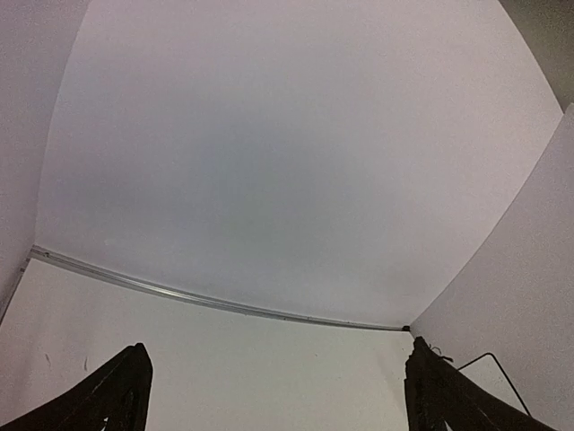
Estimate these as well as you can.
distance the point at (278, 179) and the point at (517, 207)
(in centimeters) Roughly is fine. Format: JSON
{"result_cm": 78}
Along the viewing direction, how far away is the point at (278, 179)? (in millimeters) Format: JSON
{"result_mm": 559}
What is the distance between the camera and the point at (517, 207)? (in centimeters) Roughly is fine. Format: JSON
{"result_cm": 77}
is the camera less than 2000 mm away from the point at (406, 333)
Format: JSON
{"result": true}
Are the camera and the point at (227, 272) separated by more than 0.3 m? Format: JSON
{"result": true}
